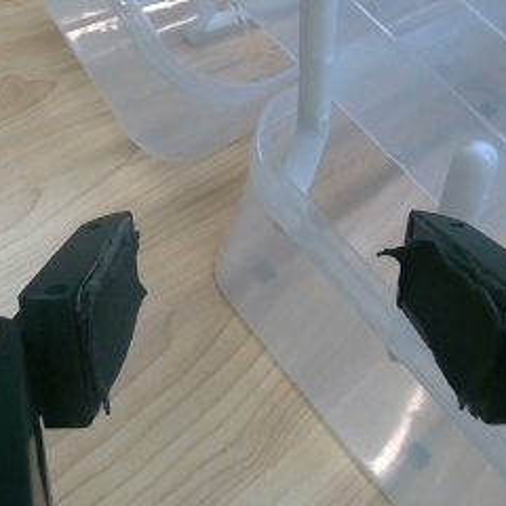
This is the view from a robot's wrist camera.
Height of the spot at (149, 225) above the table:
0.0 cm.
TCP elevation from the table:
13.0 cm.
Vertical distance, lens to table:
22.1 cm.
